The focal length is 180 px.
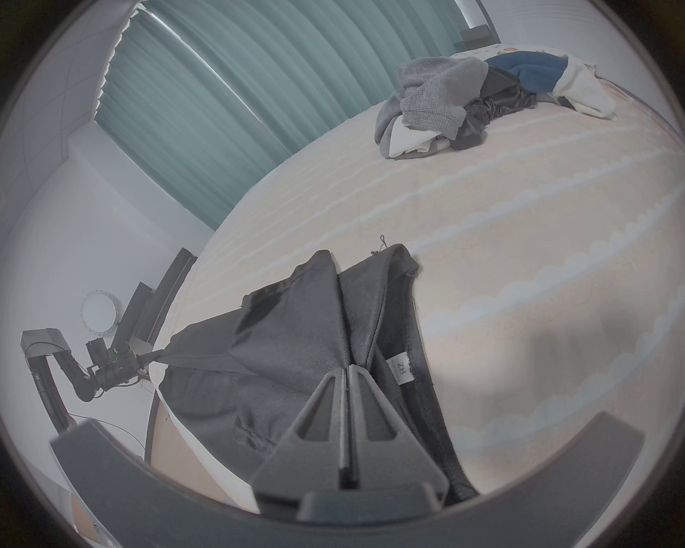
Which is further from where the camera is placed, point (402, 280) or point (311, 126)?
point (311, 126)

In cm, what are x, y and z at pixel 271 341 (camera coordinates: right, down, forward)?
(-7.0, 6.7, 17.1)

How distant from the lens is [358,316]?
5.21 inches

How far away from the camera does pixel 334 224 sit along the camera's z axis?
0.862ft

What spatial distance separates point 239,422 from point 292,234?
0.29 m

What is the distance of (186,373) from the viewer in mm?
262

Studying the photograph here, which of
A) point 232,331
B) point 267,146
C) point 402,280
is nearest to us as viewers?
point 402,280

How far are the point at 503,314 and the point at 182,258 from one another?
2764 mm

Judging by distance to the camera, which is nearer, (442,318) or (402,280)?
(442,318)

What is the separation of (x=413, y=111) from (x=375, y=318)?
0.890 ft

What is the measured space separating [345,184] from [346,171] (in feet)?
0.23

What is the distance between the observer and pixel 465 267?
0.418 ft

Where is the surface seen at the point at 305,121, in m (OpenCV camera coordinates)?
(-0.288, -1.193, 1.180)

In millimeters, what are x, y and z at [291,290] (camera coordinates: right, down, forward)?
(-58, 19, 208)

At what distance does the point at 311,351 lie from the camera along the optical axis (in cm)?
13.2

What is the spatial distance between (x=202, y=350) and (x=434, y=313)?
0.34 meters

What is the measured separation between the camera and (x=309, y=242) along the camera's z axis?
0.895 feet

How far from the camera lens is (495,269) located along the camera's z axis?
4.40 inches

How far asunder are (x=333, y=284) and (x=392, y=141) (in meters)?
0.26

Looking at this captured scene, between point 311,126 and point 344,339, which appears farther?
point 311,126

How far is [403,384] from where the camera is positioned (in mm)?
108

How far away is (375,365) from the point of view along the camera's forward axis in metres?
0.11

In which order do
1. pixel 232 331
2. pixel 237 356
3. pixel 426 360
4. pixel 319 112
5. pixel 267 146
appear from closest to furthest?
pixel 426 360 → pixel 237 356 → pixel 232 331 → pixel 319 112 → pixel 267 146
